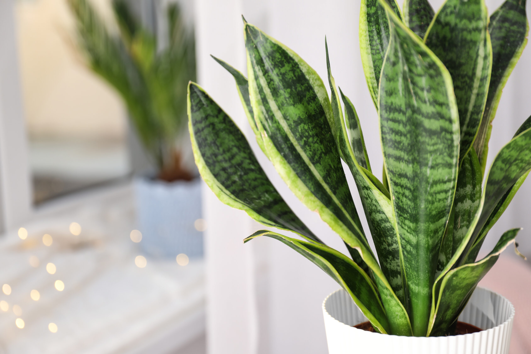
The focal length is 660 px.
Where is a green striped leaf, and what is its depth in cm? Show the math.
Location: (374, 218)
Opposite edges: (325, 46), (408, 333)
Apparent span = √((408 - 325)² + (333 - 46)²) = 299 px
True span ≈ 23.0 cm
Depth = focal length × true span / apparent span = 660 × 23.0 / 299 = 50.8 cm
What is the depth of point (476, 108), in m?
0.489
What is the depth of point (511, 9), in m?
0.519
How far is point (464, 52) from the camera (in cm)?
47.6
